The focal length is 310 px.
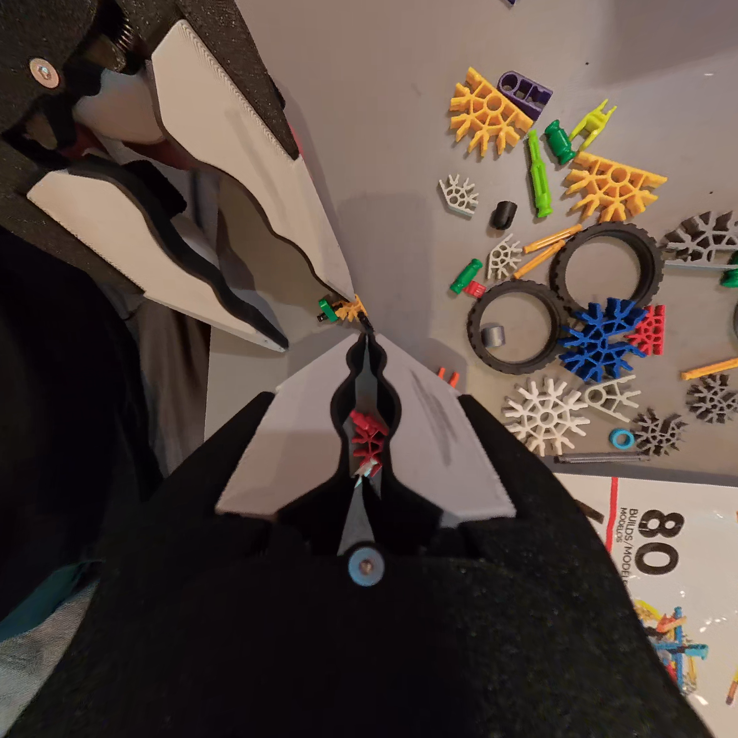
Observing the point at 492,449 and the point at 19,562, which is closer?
the point at 492,449

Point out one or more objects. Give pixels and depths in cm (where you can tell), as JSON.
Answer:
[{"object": "black rod", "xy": [365, 325]}, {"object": "red connector", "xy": [367, 435], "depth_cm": 16.1}, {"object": "orange connector", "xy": [351, 308], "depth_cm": 15.6}, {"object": "instruction booklet", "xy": [659, 559], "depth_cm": 14.4}]

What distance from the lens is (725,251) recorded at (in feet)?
0.443

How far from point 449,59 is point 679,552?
0.828ft

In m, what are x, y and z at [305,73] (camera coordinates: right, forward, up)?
(-0.031, 0.153, 0.146)

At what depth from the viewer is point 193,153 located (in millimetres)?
99

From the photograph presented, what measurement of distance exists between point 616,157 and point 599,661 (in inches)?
7.24

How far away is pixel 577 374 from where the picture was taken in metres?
0.148

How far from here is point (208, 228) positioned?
17.1 cm

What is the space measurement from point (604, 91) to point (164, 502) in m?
0.222

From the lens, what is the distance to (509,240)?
0.148 m

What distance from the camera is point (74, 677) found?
1.68 inches

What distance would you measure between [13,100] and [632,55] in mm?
223

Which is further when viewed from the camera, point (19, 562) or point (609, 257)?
point (19, 562)

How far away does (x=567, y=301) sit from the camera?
14.2 centimetres

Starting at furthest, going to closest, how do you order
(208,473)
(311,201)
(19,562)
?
(19,562) → (311,201) → (208,473)

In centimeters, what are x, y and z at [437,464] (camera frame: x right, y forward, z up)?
(1.6, 7.4, -2.3)

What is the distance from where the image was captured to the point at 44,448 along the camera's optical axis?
0.195 m
